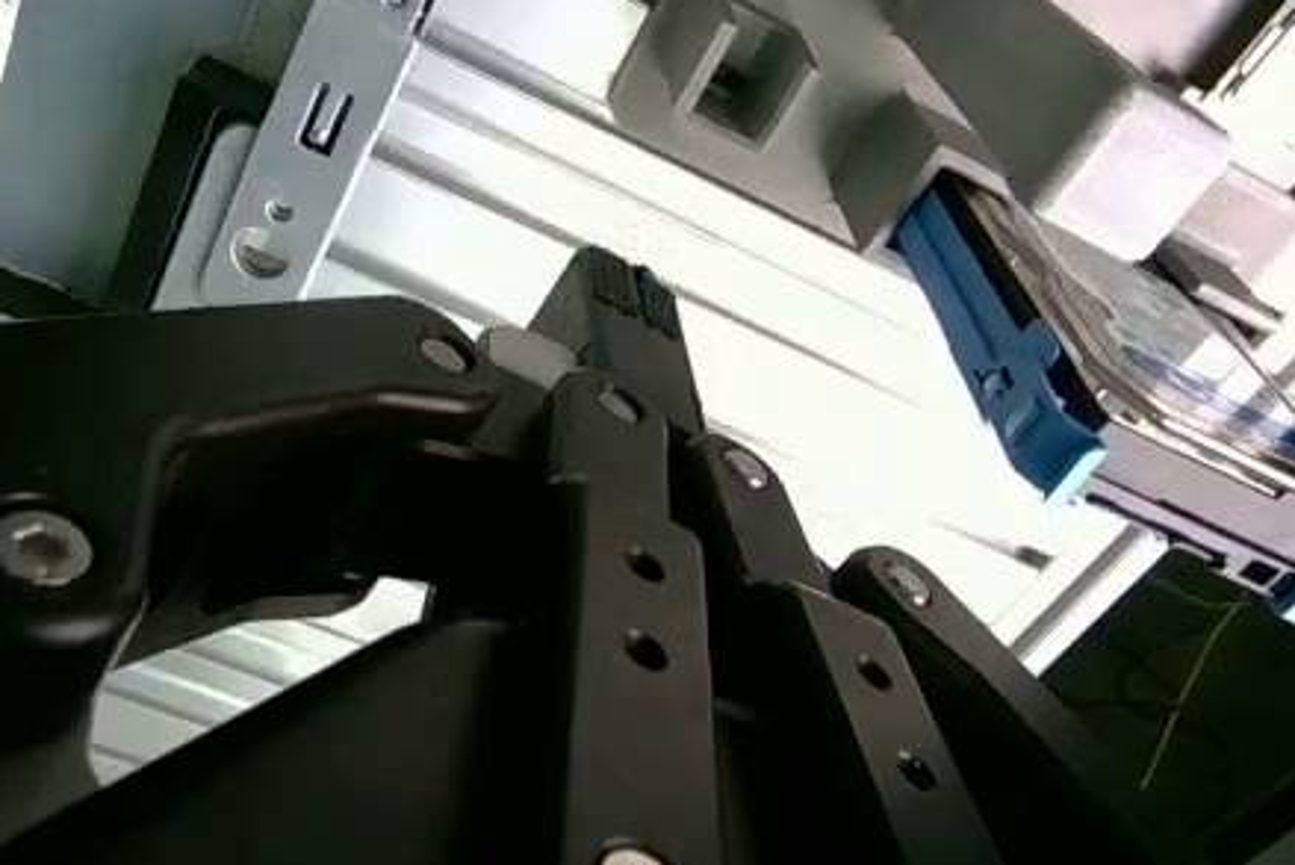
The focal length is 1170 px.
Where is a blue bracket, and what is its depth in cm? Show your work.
Pixel: (1004, 355)
Opposite edges: (959, 365), (1043, 321)
Size in pixels = sqrt((1043 - 959)^2 + (365 - 321)^2) = 95 px
Real size ≈ 2.2 cm
Depth = focal length * real size / size in pixels = 1170 * 2.2 / 95 = 27.1 cm
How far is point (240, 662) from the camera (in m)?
0.485
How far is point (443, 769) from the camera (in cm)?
7.7
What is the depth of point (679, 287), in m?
0.392
